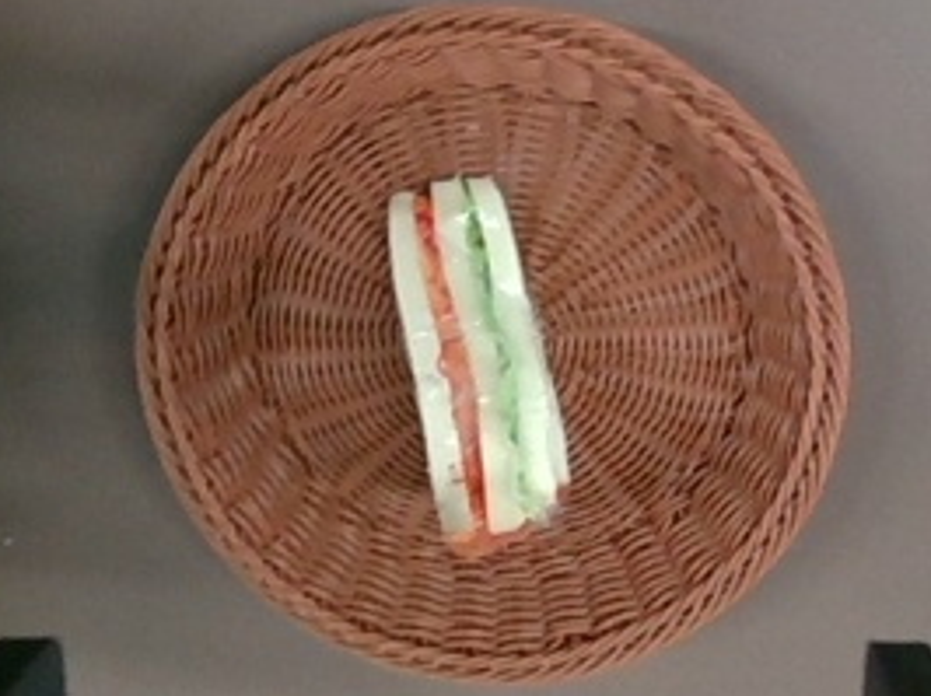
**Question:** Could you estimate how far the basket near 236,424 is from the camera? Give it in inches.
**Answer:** Estimated at 23.6 inches.

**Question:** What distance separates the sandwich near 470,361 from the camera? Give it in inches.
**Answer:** It's 20.6 inches away.

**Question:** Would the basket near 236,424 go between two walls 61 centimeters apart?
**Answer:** Yes

